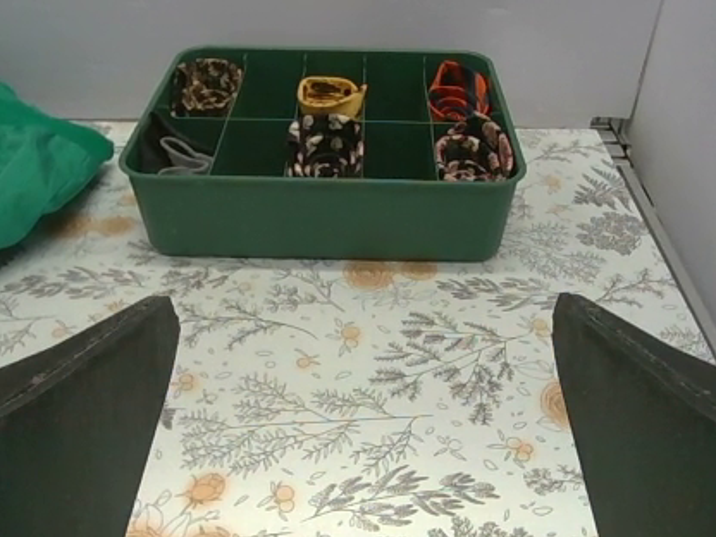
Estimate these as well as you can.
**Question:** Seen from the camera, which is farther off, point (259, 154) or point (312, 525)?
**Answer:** point (259, 154)

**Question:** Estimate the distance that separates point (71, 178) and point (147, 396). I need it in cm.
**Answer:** 47.9

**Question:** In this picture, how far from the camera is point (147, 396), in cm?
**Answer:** 13.2

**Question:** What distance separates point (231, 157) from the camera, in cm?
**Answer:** 57.7

